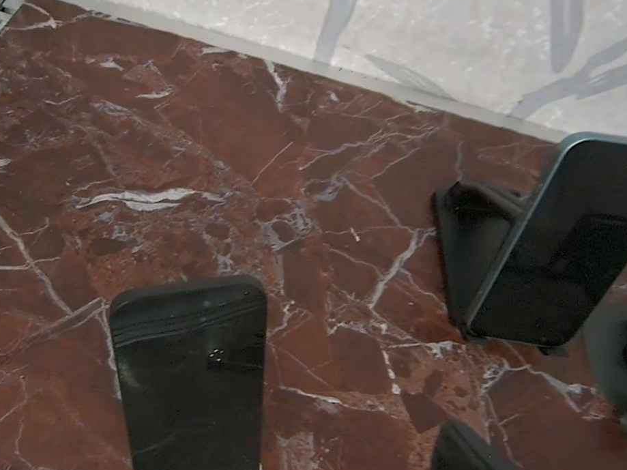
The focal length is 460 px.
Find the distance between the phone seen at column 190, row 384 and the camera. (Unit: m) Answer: 0.225 m
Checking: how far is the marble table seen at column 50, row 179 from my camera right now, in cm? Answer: 35.3 cm
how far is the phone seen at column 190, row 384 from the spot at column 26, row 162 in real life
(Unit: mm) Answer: 261 mm
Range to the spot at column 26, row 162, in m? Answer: 0.353 m
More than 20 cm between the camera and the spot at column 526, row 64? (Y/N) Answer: Y
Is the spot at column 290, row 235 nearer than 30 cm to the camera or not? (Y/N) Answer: N
